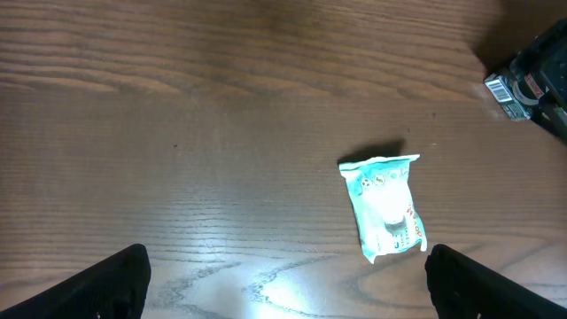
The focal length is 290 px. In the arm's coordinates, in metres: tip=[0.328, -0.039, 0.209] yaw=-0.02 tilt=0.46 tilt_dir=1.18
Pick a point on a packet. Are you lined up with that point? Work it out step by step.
Packet: at (388, 221)
Where the gripper would land: (248, 185)
Offset right in the picture: about 0.154 m
Offset up in the picture: about -0.039 m
Picture right, in the arm's axes = (cos(yaw), sin(yaw)) = (cos(-0.02), sin(-0.02)) = (1.000, -0.020)
Picture up, in the arm's axes = (-sin(yaw), cos(yaw)) = (0.020, 1.000)
Move = offset right * picture right + offset up * picture up = 0.154 * (1.000, -0.020) + (-0.039) * (0.020, 1.000) = (0.153, -0.042) m
New position = tip + move = (0.328, -0.039) + (0.153, -0.042) = (0.481, -0.081) m
Length of the move = sqrt(0.153^2 + (-0.042)^2) = 0.159 m
Lined up (within 0.02 m)? 0.159 >= 0.02, so no
